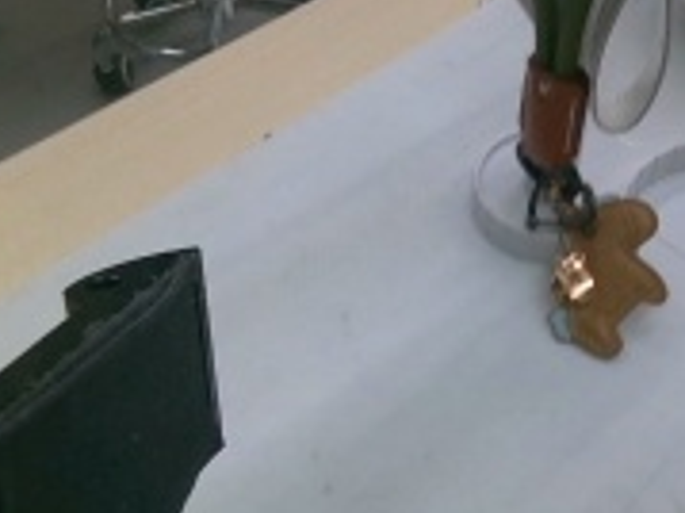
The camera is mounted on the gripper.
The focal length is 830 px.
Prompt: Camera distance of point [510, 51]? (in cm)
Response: About 37.6 cm.

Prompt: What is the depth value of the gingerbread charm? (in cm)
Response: About 27.9 cm.

